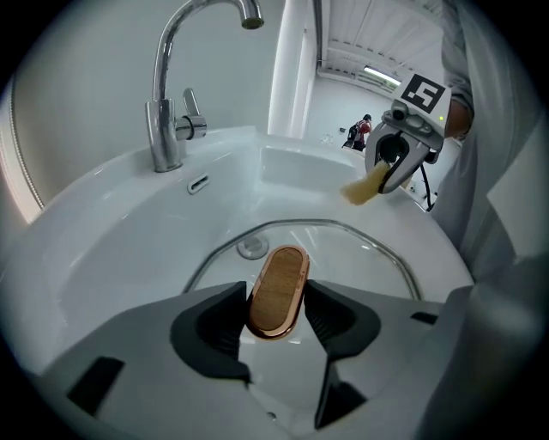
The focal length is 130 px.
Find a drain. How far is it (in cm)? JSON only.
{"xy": [250, 248], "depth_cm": 25.2}
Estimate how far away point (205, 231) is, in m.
0.207
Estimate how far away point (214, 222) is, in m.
0.228
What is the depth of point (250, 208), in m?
0.340
